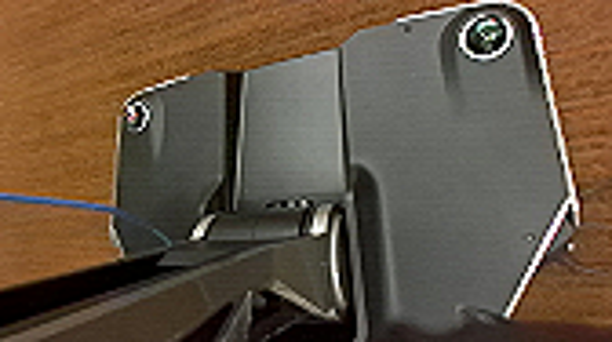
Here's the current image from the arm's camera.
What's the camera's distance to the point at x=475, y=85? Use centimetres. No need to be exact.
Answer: That's 39 cm.
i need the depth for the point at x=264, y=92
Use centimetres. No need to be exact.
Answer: I'd estimate 53 cm.
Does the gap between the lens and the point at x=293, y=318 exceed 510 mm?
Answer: no
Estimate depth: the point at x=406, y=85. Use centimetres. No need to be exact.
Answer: Looks like 41 cm.
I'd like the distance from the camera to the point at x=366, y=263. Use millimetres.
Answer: Looks like 385 mm.
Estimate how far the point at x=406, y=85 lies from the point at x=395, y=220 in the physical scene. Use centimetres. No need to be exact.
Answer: About 17 cm.
